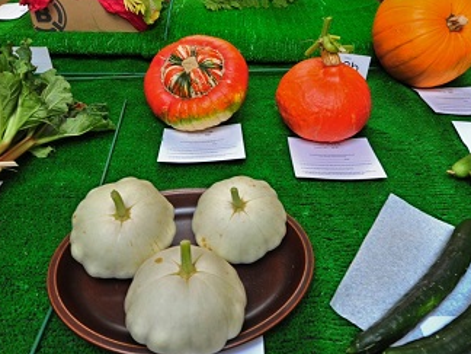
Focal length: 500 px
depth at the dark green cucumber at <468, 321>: 50.9 centimetres
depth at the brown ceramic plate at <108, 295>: 55.4 centimetres
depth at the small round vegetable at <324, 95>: 77.3 centimetres
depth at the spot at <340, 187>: 73.9 centimetres
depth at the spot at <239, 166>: 78.3 centimetres
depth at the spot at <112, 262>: 54.4 centimetres
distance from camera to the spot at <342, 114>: 77.2 centimetres
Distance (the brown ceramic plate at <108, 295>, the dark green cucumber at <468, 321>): 38.1 centimetres
